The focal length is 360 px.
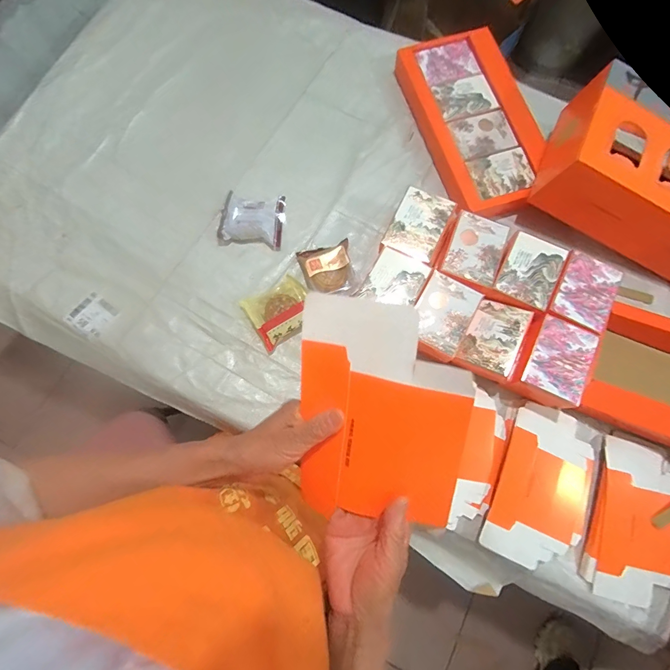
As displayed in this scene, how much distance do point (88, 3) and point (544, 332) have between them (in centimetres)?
170.8

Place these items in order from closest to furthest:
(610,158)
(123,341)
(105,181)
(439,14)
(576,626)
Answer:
(610,158) → (123,341) → (105,181) → (576,626) → (439,14)

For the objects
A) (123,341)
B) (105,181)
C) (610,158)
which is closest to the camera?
(610,158)

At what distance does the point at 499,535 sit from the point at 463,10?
198.7 centimetres

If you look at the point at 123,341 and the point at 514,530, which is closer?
the point at 514,530

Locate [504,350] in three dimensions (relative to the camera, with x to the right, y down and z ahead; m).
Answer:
(0.296, 0.028, 0.630)

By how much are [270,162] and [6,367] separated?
1.328m

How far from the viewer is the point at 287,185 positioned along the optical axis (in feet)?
2.583

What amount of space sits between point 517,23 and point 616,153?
1412 millimetres

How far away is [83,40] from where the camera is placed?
34.53 inches

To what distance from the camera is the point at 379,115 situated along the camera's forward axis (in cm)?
83.0

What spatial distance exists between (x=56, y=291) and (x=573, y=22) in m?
2.127

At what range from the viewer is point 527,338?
2.175 feet

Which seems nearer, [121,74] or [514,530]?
[514,530]

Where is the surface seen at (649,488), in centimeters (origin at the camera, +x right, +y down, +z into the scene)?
(55.5, 27.2, 63.8)

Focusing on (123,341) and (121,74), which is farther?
(121,74)

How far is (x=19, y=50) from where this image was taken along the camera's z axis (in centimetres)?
113.5

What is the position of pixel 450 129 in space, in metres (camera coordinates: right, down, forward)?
(0.248, -0.443, 0.776)

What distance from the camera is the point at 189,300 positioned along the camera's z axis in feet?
2.407

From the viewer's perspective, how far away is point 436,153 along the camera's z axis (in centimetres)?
79.5

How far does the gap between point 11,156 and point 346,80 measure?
2.536 ft

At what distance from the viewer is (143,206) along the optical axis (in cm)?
78.3

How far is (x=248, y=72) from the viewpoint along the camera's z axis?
0.858 metres
